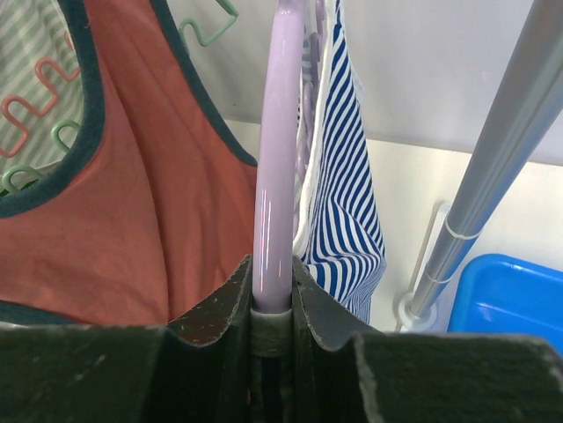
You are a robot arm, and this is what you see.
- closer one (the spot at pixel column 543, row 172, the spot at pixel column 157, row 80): The spot at pixel column 157, row 80
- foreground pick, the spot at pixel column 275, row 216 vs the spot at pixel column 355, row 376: The spot at pixel column 355, row 376
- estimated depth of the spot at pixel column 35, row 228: 251 mm
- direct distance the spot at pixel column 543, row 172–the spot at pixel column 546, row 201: 54 mm
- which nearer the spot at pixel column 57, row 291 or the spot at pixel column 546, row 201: The spot at pixel column 57, row 291
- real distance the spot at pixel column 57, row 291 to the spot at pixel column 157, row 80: 200 mm
